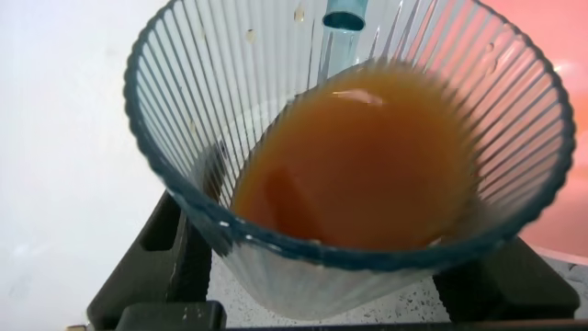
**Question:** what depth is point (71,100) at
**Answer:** 253 mm

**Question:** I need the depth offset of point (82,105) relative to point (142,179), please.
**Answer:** -88 mm

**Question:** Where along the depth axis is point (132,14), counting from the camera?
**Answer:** 213 mm

